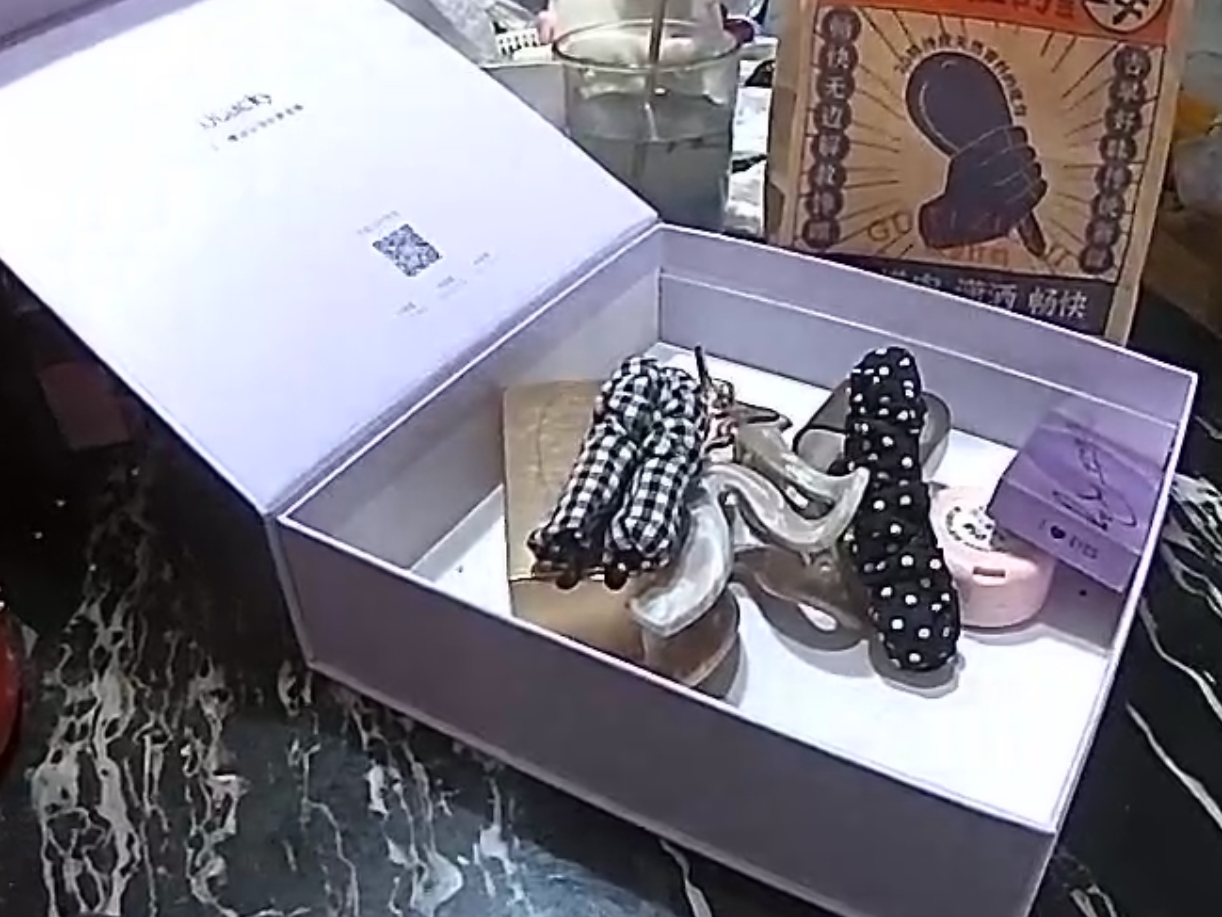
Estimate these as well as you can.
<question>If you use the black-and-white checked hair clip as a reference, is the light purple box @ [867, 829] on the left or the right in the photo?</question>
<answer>right</answer>
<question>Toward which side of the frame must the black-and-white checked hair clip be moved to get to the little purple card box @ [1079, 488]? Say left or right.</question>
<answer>right</answer>
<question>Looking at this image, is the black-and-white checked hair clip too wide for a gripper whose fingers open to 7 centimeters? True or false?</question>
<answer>false</answer>
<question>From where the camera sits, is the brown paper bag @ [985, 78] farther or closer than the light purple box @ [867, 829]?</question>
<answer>farther</answer>
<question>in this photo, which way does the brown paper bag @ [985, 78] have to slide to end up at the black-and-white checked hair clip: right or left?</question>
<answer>left</answer>
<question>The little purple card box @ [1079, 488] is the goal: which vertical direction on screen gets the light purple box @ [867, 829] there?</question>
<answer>up</answer>
